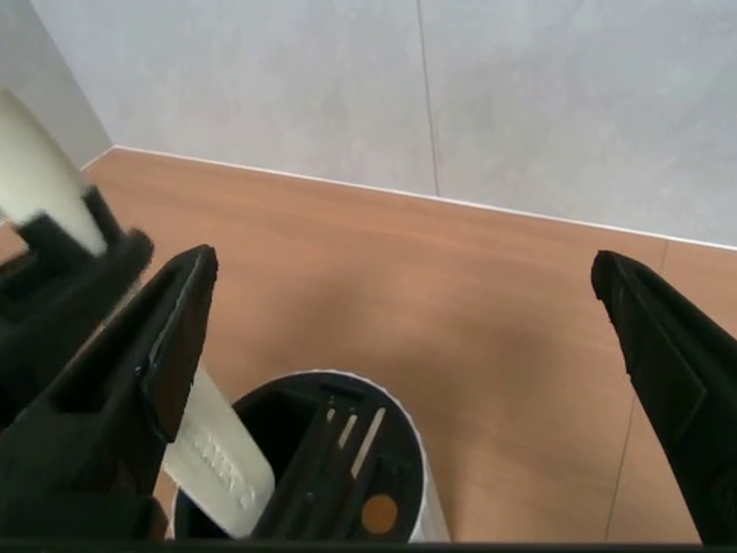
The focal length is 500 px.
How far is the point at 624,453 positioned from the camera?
459mm

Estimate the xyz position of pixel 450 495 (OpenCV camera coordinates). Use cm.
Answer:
(7.7, 20.4, 46.5)

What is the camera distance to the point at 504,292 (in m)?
0.621

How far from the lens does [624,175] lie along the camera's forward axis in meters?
0.603

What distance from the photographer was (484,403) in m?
0.517

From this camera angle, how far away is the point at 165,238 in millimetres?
846

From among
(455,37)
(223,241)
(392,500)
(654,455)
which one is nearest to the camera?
(392,500)

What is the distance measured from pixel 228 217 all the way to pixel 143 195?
0.215 m

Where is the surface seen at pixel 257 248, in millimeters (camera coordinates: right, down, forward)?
(-174, -45, 789)

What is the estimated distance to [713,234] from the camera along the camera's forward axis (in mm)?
601

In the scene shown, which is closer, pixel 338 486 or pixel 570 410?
pixel 338 486

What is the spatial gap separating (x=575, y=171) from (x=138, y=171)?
0.827m

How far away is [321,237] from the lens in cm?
77.7

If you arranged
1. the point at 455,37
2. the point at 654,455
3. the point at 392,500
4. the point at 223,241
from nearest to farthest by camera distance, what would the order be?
1. the point at 392,500
2. the point at 654,455
3. the point at 455,37
4. the point at 223,241

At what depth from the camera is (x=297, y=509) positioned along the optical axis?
10.82 inches

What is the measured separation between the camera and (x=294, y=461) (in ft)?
0.959

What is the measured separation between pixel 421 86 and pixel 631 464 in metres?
0.487

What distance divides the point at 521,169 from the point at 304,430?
19.07 inches

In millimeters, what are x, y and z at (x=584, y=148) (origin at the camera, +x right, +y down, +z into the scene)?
(261, -155, 602)

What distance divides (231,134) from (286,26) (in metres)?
0.281

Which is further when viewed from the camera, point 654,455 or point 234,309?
point 234,309

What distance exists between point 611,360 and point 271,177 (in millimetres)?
647

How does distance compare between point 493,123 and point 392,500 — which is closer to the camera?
point 392,500
